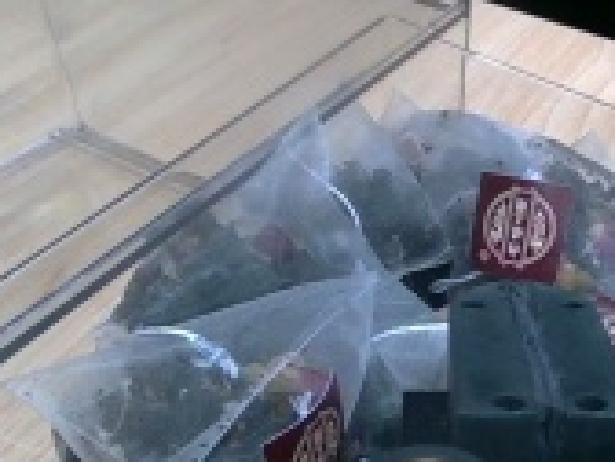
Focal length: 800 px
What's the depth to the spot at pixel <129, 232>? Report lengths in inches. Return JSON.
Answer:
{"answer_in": 5.9}
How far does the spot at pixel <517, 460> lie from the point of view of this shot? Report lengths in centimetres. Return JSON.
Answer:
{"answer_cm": 7.8}
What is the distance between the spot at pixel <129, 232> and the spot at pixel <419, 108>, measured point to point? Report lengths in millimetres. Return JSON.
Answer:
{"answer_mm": 81}
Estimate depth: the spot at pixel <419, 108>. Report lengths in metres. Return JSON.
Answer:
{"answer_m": 0.196}
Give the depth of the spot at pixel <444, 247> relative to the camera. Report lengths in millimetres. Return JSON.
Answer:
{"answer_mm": 171}
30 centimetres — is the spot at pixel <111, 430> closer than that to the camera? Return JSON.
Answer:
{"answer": true}
